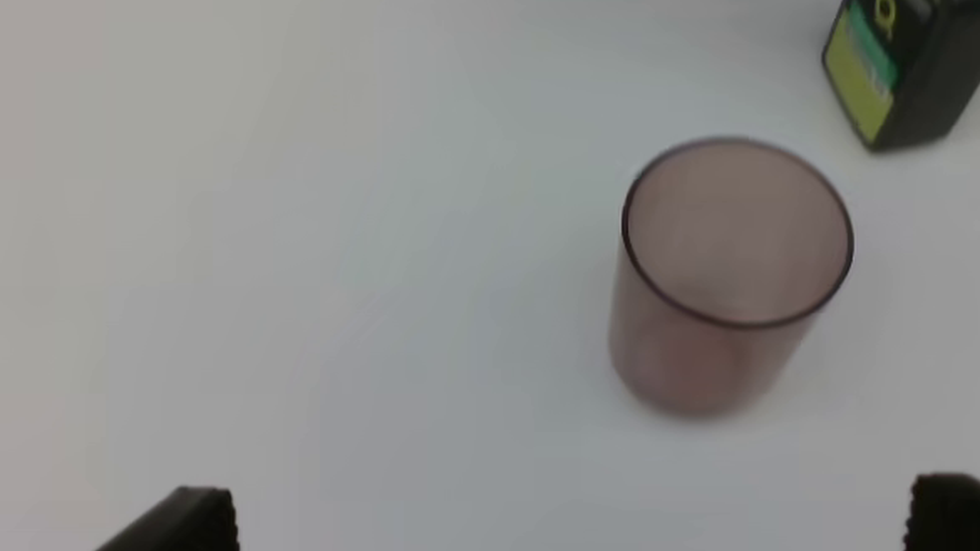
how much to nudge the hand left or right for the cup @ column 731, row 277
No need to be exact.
Right: 7 centimetres
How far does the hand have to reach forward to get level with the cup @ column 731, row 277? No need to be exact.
24 centimetres
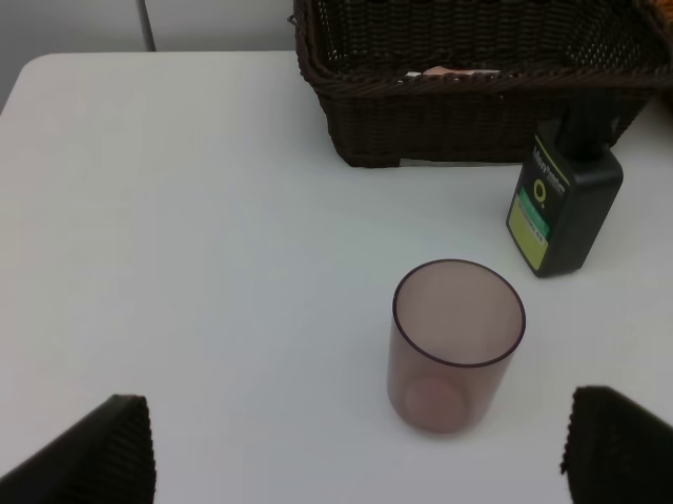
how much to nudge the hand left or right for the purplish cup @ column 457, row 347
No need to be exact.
Right: 7 centimetres
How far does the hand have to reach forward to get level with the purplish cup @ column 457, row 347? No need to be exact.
24 centimetres
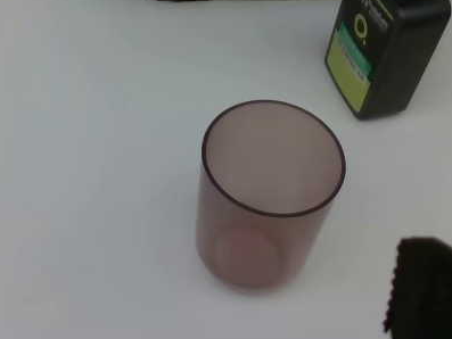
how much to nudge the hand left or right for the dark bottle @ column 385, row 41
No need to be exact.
Right: 14 centimetres
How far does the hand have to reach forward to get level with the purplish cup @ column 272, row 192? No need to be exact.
24 centimetres
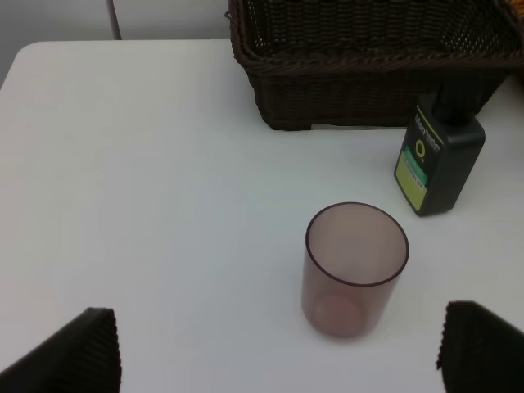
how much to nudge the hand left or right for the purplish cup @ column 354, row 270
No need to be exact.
Right: 7 centimetres
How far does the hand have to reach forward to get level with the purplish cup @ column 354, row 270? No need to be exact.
24 centimetres
